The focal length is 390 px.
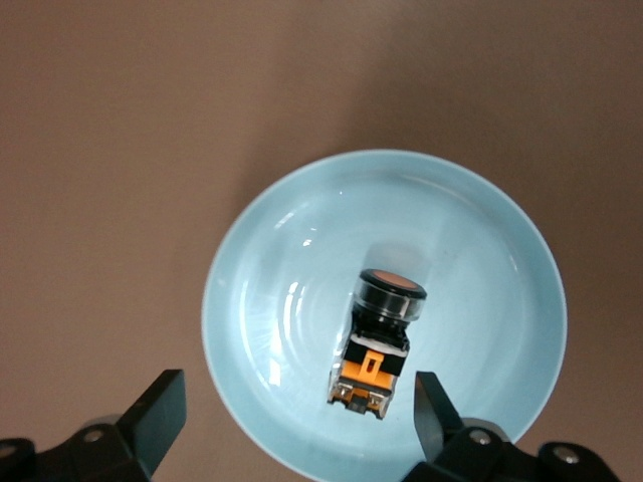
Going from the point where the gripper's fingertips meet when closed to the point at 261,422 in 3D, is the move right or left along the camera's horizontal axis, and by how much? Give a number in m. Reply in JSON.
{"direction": "left", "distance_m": 0.025}

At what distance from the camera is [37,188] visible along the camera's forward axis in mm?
220

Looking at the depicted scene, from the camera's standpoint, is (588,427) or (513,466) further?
(588,427)

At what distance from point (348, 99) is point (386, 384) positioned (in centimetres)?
14.3

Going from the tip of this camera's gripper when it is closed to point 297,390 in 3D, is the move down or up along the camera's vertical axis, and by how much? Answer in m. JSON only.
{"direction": "down", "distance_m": 0.020}

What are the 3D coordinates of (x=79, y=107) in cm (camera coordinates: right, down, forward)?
(-13.4, -7.5, 21.1)

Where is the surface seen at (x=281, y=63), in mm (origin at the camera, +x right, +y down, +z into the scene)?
(-22, -94, 200)

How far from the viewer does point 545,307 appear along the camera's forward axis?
0.645 ft

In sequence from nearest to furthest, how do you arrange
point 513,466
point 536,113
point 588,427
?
point 513,466, point 536,113, point 588,427

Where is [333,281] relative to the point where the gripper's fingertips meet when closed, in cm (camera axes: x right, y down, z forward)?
(1.5, -4.3, 4.4)

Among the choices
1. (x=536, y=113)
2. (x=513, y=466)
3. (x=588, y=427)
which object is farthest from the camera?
(x=588, y=427)

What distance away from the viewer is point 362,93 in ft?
0.653

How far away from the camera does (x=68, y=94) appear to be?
0.689 ft

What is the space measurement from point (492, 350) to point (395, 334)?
0.065 m

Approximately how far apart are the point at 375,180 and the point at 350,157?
0.057 ft

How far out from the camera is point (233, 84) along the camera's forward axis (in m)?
0.203

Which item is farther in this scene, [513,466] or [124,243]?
[124,243]

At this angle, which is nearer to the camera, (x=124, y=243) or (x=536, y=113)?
(x=536, y=113)

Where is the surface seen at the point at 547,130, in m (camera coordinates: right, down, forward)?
(0.113, -0.058, 0.195)

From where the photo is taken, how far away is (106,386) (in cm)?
23.7

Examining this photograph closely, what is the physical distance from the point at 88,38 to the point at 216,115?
0.079 meters

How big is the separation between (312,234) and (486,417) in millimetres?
138

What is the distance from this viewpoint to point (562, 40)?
188 mm

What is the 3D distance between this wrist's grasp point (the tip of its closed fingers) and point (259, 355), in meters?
0.059

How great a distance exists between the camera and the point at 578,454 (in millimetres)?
94

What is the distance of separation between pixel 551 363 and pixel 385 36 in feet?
0.608

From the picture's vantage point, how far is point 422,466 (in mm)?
87
